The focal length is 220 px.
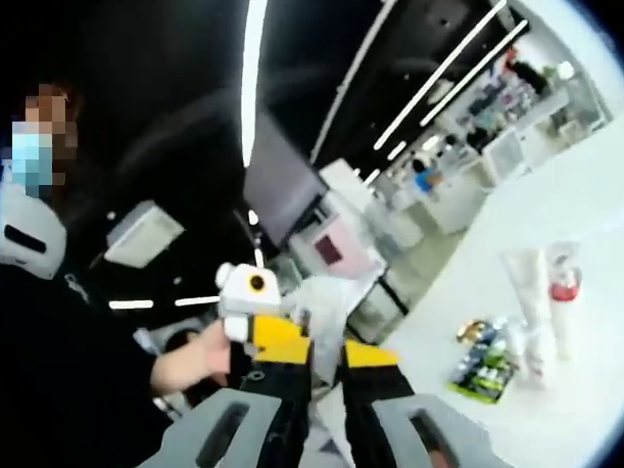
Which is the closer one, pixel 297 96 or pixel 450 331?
pixel 450 331

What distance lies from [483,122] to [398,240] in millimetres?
2884

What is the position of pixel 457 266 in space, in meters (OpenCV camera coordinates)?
(0.458, 0.100, 0.572)

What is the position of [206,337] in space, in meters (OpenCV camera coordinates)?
(-0.145, 0.138, 0.245)

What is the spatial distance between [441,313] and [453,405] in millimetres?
278

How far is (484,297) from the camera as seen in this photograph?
348mm

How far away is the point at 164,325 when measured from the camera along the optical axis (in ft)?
13.513

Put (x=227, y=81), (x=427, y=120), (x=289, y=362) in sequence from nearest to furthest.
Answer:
(x=289, y=362) → (x=227, y=81) → (x=427, y=120)

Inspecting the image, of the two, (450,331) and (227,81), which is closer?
(450,331)

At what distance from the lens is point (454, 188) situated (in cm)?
219.5

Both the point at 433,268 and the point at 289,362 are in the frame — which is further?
the point at 433,268

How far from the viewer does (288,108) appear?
266.6 centimetres

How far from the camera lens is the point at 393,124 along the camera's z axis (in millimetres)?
4473

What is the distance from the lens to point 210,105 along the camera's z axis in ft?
5.833

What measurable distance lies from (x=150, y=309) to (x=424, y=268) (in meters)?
5.625

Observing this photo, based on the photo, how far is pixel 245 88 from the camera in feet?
5.111

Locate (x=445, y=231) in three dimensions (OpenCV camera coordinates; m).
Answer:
(1.892, -0.049, 2.665)

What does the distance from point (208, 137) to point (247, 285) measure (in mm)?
2476

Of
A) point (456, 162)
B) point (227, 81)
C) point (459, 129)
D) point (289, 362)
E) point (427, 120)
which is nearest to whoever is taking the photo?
point (289, 362)

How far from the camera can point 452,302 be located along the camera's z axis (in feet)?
1.430

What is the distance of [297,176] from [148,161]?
2.129 metres

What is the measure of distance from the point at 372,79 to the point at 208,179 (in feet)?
9.814

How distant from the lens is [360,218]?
13.914 feet
